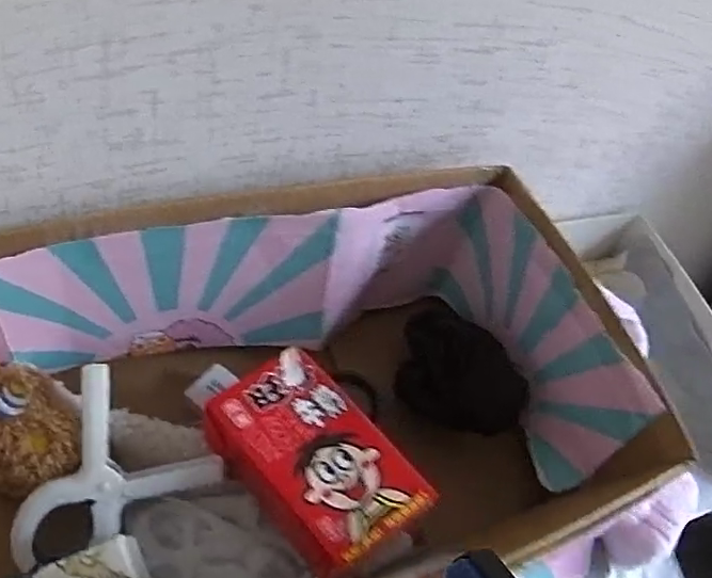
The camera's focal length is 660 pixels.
- red milk carton in view: yes
- true distance the spot at [416, 322] to the brown plush ball at [4, 424] (centimeters): 21
- can see the white clip: yes
